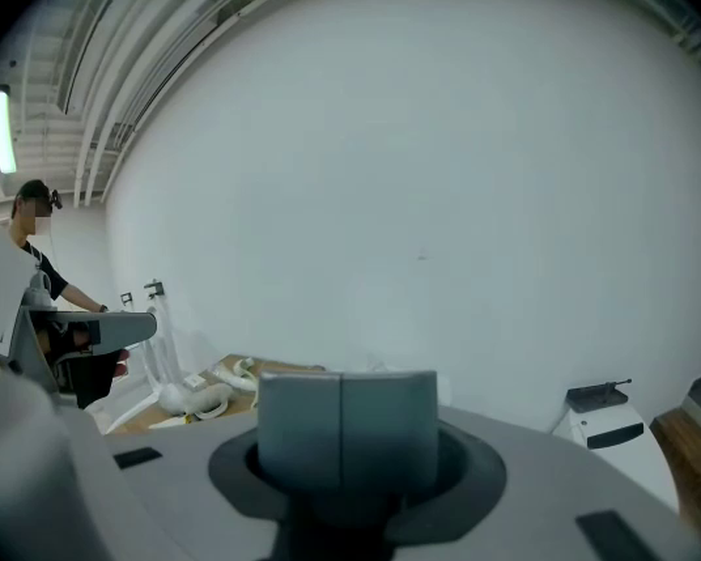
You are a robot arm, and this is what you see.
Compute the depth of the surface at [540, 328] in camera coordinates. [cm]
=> 44.2 centimetres
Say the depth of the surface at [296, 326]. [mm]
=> 729 millimetres
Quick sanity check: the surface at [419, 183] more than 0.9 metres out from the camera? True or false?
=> false
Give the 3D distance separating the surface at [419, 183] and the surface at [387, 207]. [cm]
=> 10.9 centimetres
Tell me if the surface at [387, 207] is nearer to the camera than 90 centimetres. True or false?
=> true
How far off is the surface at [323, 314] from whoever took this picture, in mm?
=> 678 millimetres
